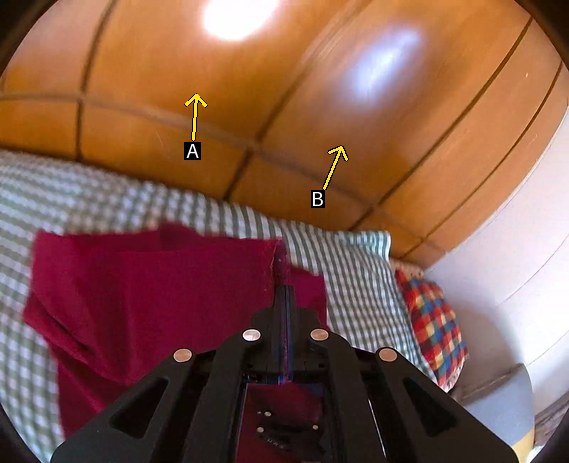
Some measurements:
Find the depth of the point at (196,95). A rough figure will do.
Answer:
29 cm
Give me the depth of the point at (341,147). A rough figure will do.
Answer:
43 cm
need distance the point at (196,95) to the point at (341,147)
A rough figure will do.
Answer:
31 cm
